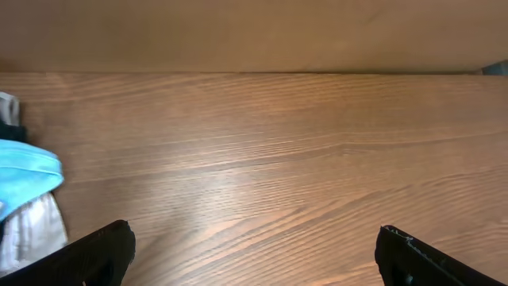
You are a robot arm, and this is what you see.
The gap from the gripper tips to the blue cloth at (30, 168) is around 28.6 centimeters.
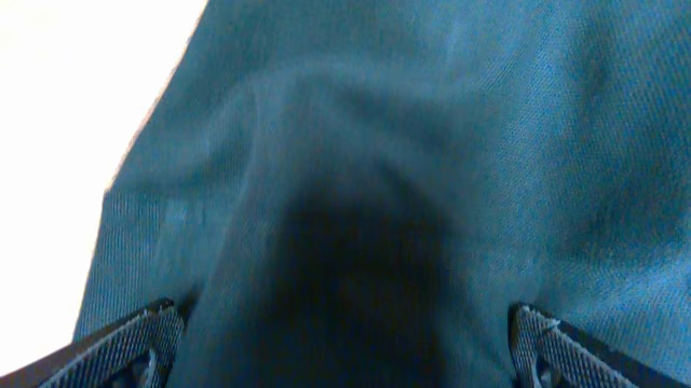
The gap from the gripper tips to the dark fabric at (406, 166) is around 4.8 centimeters.
